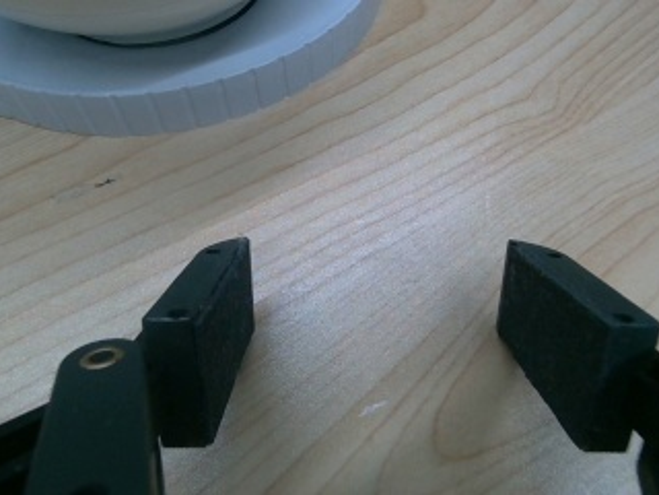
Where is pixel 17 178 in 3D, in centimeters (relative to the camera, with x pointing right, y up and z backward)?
(-9.1, 2.0, -13.0)

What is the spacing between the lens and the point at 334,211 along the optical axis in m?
0.12

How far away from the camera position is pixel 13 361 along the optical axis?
10.3cm

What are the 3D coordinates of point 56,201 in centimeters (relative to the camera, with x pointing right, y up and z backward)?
(-7.7, 1.3, -12.6)

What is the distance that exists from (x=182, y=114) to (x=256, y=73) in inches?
1.00

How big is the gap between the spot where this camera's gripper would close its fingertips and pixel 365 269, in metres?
0.003

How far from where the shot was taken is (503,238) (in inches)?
4.68

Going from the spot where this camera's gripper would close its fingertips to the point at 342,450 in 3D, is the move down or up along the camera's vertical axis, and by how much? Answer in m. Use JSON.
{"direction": "down", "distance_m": 0.035}

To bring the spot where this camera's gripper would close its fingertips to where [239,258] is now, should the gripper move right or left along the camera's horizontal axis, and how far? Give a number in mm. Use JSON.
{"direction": "left", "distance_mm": 28}

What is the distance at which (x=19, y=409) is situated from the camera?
0.10 m

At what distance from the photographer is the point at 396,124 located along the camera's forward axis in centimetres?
14.0

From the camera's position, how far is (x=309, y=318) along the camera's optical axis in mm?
108

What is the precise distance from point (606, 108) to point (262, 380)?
0.444ft

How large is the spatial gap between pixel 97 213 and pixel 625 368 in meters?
0.12

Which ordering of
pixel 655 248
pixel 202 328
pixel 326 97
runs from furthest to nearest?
1. pixel 326 97
2. pixel 655 248
3. pixel 202 328

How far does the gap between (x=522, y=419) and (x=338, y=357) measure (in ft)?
0.14

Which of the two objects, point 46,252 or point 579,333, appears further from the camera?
point 46,252

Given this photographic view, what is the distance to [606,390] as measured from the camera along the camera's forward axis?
0.06 meters

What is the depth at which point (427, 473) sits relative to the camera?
0.09m

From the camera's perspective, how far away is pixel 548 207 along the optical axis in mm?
124

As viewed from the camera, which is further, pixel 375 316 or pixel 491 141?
pixel 491 141

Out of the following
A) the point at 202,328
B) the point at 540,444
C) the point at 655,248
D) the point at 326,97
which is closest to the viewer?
the point at 202,328

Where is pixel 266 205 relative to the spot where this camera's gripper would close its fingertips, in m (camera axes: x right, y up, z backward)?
(-0.028, 0.019, -0.011)

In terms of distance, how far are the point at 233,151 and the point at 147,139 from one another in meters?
0.03

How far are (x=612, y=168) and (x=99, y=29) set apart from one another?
149 mm

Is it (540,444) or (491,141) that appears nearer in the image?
(540,444)

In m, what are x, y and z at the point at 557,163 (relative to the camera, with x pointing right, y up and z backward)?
(0.067, 0.025, -0.131)
